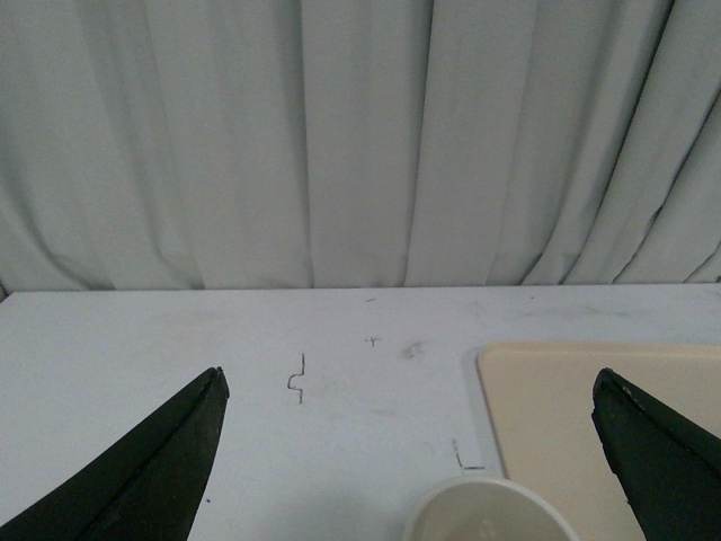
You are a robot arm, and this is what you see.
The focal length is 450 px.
Operator: Between pixel (517,205) and the mug near (492,513), which is at greater depth?
Robot: Pixel (517,205).
Operator: Need depth of pixel (181,517) from the camera. In inches, please.
Robot: Approx. 3.2 inches.
Operator: What distance separates pixel (545,353) from the camera (inches)?
Robot: Approx. 19.7 inches.
Operator: What's the distance to pixel (355,444) from the camera position (inches)?
Robot: Approx. 15.4 inches.
Operator: What distance separates the mug near (492,513) from pixel (496,375) (inches)?
Robot: Approx. 8.2 inches.
Operator: i need the depth for pixel (496,375)
In inches, please.
Robot: Approx. 18.4 inches.
Operator: How far away does pixel (489,69) sit from the point where this was shot (inches)?
Robot: Approx. 17.0 inches.
